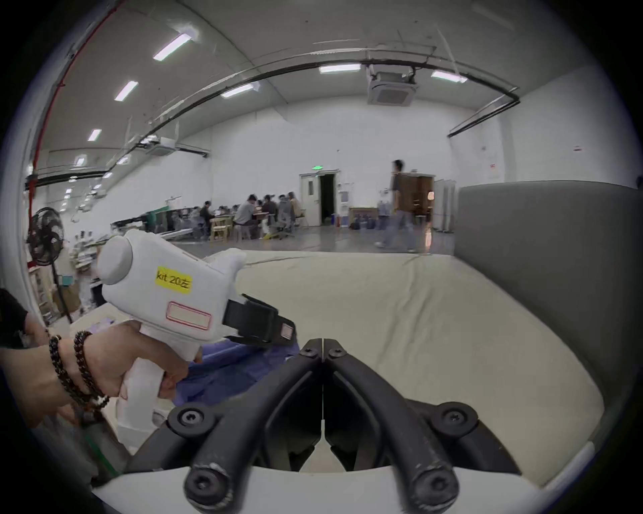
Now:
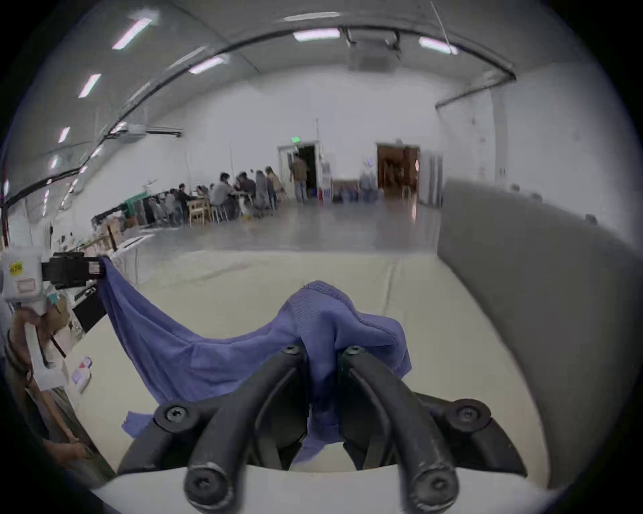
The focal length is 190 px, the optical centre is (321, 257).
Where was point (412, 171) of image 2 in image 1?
[426, 202]
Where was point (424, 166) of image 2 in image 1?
[438, 193]
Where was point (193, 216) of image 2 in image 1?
[215, 232]
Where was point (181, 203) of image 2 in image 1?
[204, 219]
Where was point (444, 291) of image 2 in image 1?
[463, 276]
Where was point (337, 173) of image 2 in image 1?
[355, 201]
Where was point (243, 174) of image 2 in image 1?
[267, 196]
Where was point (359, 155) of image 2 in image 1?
[376, 184]
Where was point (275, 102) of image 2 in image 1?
[298, 131]
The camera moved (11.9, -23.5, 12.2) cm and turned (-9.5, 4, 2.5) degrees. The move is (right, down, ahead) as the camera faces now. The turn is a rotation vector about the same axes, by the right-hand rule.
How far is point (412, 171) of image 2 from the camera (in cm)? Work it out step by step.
Match in image 1: (426, 202)
Lens distortion: too large to triangulate
Depth ≈ 636.2 cm
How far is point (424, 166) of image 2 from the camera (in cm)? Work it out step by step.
Match in image 1: (438, 193)
Lens distortion: too large to triangulate
Depth ≈ 528.4 cm
